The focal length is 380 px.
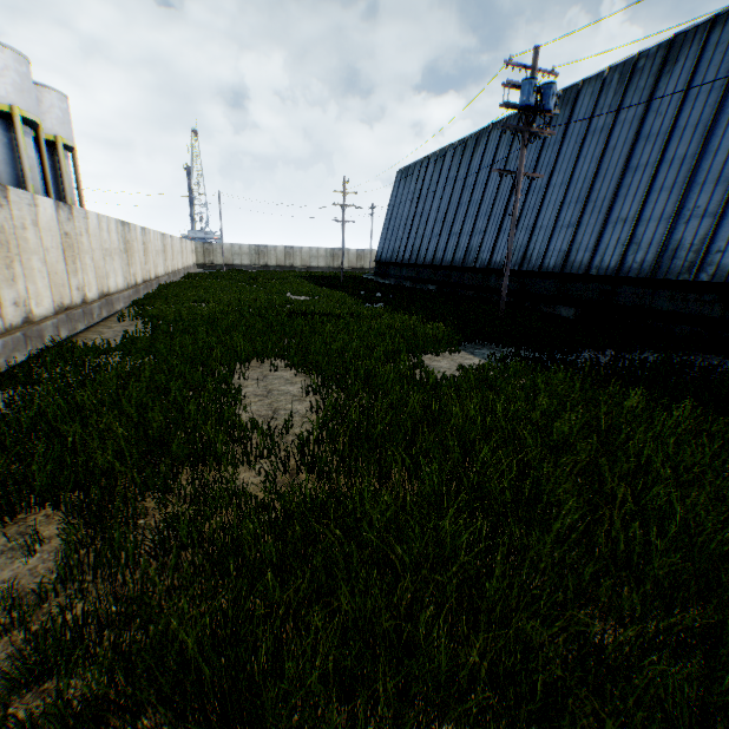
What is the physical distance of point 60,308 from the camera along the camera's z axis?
10.2 meters

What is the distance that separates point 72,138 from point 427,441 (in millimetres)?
35306

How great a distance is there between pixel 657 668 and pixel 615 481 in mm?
2271

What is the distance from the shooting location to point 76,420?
5248mm

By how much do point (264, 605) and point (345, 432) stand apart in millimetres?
2618

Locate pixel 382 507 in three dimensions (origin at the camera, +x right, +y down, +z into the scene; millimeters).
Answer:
(169, 1361, 3583)

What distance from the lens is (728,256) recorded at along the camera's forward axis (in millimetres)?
12519

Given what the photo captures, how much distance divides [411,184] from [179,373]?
35.0 m

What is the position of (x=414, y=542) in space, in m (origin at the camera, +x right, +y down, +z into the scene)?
(0.41, 1.47, 3.13)

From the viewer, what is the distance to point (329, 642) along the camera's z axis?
2252 millimetres

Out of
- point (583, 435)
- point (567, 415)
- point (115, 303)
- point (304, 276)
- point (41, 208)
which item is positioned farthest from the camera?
point (304, 276)

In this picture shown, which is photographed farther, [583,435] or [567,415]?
[567,415]

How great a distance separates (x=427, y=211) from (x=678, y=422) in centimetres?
3017

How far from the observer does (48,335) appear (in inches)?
368

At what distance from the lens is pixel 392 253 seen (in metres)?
38.1

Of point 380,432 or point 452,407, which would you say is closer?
point 380,432

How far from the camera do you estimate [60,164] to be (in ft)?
85.1

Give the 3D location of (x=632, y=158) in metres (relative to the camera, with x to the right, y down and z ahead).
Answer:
(11.40, -8.76, 16.15)

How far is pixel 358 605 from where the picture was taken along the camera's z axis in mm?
2539

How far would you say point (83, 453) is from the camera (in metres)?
4.22

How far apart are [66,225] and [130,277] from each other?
6.95 m

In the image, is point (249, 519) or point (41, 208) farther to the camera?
point (41, 208)

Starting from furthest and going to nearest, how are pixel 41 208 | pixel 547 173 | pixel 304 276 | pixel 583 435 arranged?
1. pixel 304 276
2. pixel 547 173
3. pixel 41 208
4. pixel 583 435
